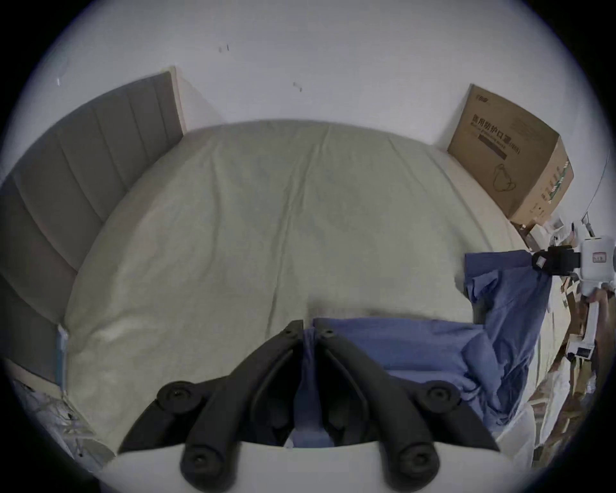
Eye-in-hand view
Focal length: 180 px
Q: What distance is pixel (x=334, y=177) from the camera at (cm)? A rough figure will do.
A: Around 41 cm.
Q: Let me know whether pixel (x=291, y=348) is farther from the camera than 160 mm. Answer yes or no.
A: No.
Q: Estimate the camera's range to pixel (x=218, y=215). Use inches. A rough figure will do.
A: Around 12 in.
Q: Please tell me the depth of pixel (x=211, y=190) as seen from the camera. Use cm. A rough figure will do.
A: Around 36 cm.
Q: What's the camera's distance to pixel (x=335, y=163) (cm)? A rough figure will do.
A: Around 46 cm.
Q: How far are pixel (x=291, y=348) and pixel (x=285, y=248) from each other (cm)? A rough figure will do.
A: Around 21 cm.
